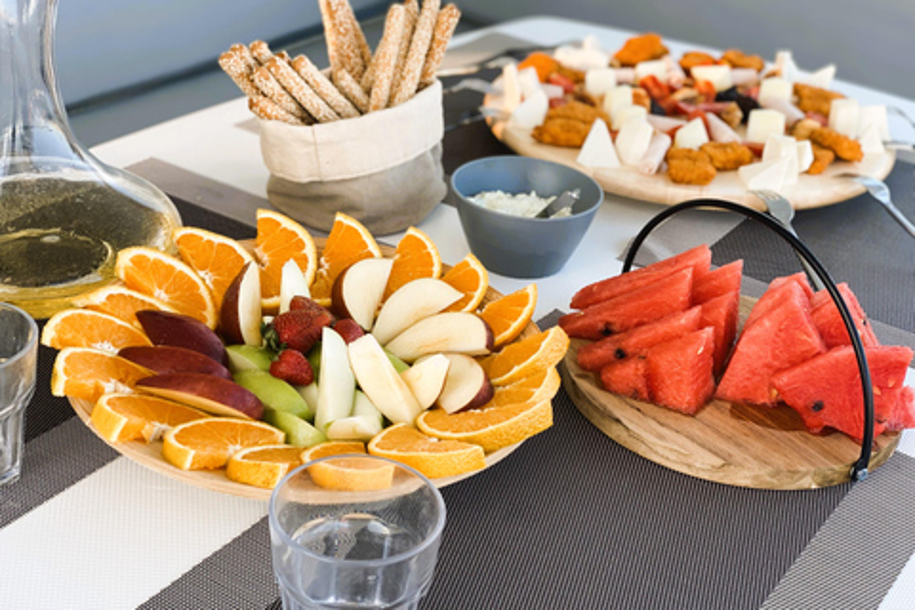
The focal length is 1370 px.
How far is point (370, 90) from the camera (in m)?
1.21
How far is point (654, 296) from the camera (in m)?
0.97
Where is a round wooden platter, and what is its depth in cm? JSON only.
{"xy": [248, 490], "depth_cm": 79.5}
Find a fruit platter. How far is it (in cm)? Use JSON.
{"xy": [305, 355], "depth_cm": 90.6}
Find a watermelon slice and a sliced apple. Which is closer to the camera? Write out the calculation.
Watermelon slice: pixel (643, 277), depth ≈ 100.1 cm
Sliced apple: pixel (204, 393), depth ≈ 82.3 cm
Compare the depths: 82.3 < 100.1
Closer to the camera: sliced apple
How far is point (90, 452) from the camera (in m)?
0.89
